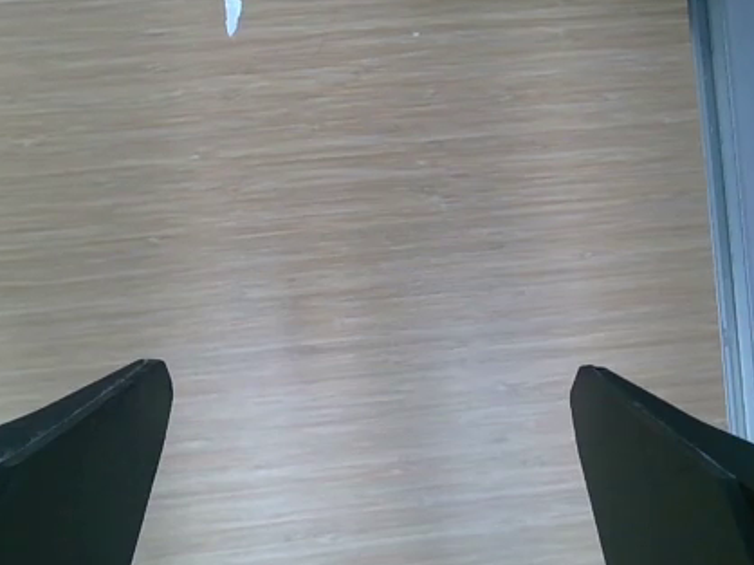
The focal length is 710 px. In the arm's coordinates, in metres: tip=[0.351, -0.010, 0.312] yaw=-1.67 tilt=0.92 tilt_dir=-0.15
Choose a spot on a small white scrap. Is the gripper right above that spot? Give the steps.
Small white scrap: at (233, 2)
Spot straight below the gripper: (345, 341)
Error right in the image ≈ -0.072 m
Error up in the image ≈ 0.214 m
Image right, in the arm's axes = (cos(yaw), sin(yaw)) = (cos(-1.67), sin(-1.67)) = (-0.099, -0.995)
Image up, in the arm's axes = (-sin(yaw), cos(yaw)) = (0.995, -0.099)
Move = error right · image right + error up · image up = -0.072 · (-0.099, -0.995) + 0.214 · (0.995, -0.099) = (0.220, 0.050) m
New position = tip + move = (0.351, -0.010) + (0.220, 0.050) = (0.571, 0.040) m
Length of the move = √(0.220² + 0.050²) = 0.226 m
Lined up (within 0.02 m)? 0.226 ≥ 0.02, so no
